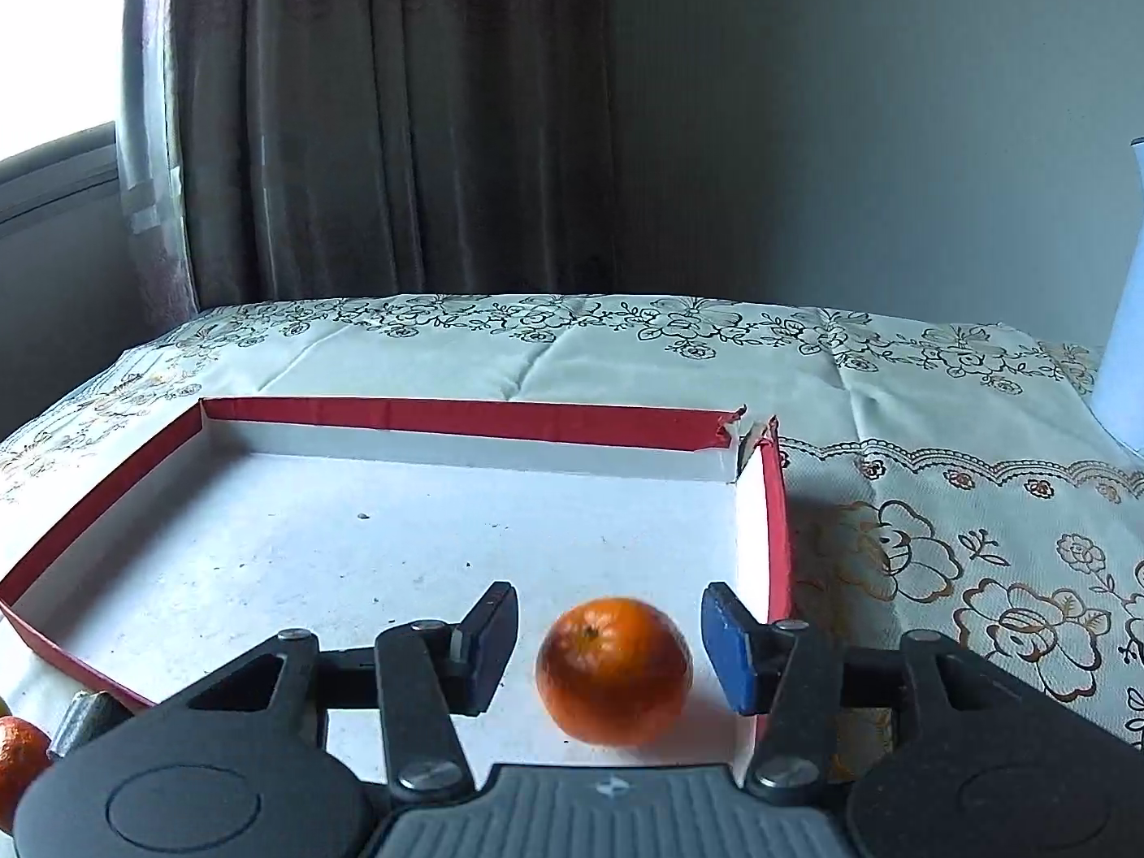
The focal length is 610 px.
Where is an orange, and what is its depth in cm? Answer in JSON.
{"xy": [613, 669], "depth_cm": 13.3}
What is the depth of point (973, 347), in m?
0.451
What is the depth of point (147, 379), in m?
0.443
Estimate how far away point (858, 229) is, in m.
0.942
